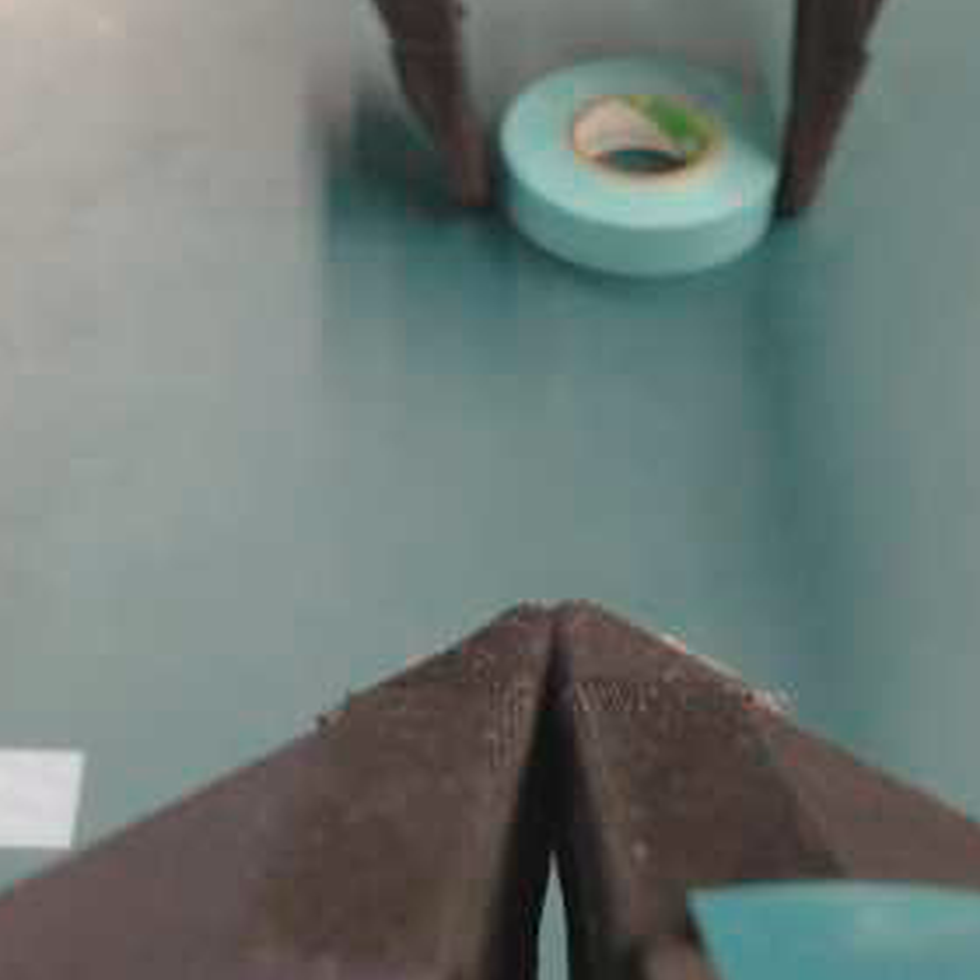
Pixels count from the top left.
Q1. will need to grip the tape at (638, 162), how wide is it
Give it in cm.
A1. 5.0cm

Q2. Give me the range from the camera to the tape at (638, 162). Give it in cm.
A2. 42.8cm

